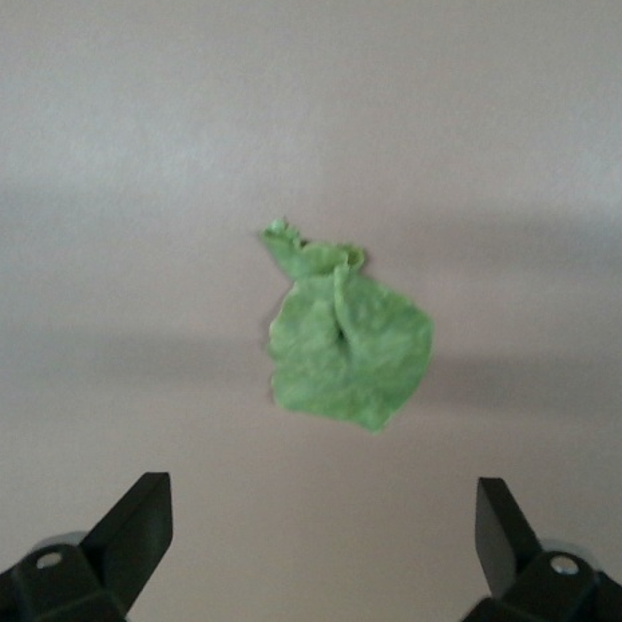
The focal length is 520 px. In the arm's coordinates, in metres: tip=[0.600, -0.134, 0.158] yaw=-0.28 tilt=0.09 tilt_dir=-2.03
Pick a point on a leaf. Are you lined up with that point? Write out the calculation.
Leaf: pixel (348, 348)
Going straight down, the gripper lands at: (344, 362)
Error right in the image ≈ 0.002 m
Error up in the image ≈ 0.010 m
Image right, in the arm's axes = (cos(yaw), sin(yaw)) = (cos(-0.28), sin(-0.28)) = (0.961, -0.276)
Image up, in the arm's axes = (-sin(yaw), cos(yaw)) = (0.276, 0.961)
Move = error right · image right + error up · image up = 0.002 · (0.961, -0.276) + 0.010 · (0.276, 0.961) = (0.005, 0.009) m
New position = tip + move = (0.600, -0.134) + (0.005, 0.009) = (0.605, -0.125) m
Distance to move = √(0.005² + 0.009²) = 0.010 m
Lined up (within 0.02 m)? 0.010 < 0.02, so yes
